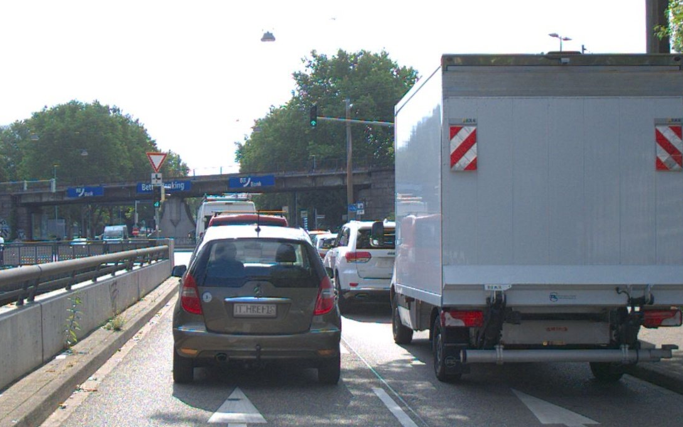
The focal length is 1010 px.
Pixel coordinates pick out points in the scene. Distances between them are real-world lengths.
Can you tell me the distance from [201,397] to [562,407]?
130 inches

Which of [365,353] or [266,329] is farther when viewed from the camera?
[365,353]

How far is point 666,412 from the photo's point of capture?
30.1ft

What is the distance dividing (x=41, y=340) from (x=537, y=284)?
5.07 meters

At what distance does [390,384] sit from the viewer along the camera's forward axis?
1055 cm

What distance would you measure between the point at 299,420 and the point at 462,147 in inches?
120

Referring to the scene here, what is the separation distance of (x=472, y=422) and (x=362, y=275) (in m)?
11.0

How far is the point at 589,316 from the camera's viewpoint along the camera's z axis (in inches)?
413

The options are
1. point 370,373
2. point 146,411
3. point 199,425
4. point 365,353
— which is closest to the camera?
point 199,425

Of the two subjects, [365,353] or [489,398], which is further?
[365,353]

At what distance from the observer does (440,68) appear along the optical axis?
9962 millimetres

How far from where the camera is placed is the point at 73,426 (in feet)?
25.7

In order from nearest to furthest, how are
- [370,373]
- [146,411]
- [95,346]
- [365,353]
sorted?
[146,411], [370,373], [95,346], [365,353]

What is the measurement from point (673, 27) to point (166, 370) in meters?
12.2

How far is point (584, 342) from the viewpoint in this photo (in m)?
11.1

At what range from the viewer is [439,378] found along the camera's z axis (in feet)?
34.1

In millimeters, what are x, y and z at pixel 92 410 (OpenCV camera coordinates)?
(-2173, 1638, 8699)

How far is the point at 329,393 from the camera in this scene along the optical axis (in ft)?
32.5

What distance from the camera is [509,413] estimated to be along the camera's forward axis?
897cm

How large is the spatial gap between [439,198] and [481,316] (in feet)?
3.84

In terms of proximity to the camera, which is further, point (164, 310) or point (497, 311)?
point (164, 310)

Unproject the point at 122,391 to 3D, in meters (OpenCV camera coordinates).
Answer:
(-2.12, 1.64, 9.67)

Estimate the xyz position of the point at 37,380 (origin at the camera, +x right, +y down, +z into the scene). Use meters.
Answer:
(-2.84, 1.49, 9.31)
